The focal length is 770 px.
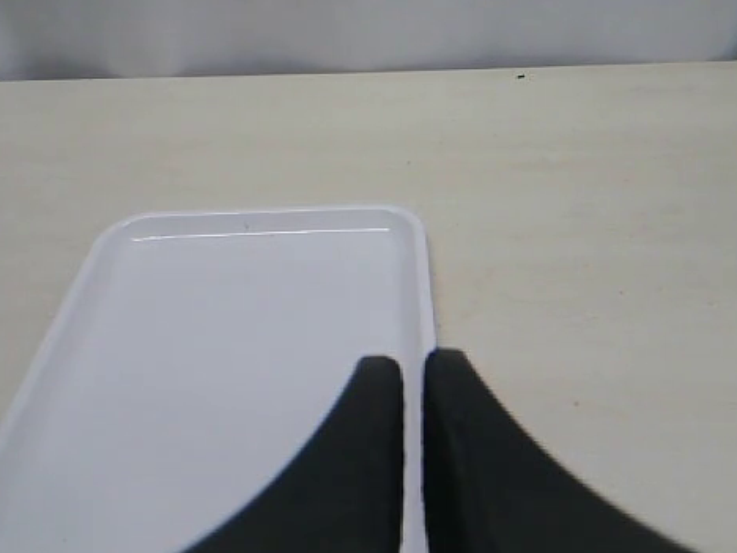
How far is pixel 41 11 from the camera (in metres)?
0.639

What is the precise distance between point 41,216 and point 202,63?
0.227 metres

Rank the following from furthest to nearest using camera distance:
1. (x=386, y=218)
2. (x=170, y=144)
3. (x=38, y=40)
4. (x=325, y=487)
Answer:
(x=38, y=40) → (x=170, y=144) → (x=386, y=218) → (x=325, y=487)

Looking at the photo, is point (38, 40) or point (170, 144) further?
point (38, 40)

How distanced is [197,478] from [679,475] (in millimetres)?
193

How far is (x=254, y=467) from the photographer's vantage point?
1.078 ft

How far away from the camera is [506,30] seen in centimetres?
61.8

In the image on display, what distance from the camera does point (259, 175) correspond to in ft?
1.691

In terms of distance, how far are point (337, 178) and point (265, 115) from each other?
0.384 ft

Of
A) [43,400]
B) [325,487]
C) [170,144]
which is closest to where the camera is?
[325,487]

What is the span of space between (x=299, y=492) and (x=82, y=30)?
2.149ft

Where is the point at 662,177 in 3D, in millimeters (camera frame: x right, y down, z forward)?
(185, -63, 487)

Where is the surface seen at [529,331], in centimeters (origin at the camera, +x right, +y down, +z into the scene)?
(7.9, 2.7, 37.9)

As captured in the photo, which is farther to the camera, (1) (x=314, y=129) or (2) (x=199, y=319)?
(1) (x=314, y=129)

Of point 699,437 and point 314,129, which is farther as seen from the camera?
point 314,129

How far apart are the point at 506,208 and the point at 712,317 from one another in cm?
13.5

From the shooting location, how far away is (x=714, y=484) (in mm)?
307

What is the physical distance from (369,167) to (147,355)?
0.204 metres

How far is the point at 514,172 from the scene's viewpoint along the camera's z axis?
0.501 meters

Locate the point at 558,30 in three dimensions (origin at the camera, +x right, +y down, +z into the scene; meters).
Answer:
(0.153, -0.198, 0.615)

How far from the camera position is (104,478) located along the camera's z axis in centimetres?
32.9

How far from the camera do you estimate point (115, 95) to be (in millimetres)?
635

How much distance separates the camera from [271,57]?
648 mm
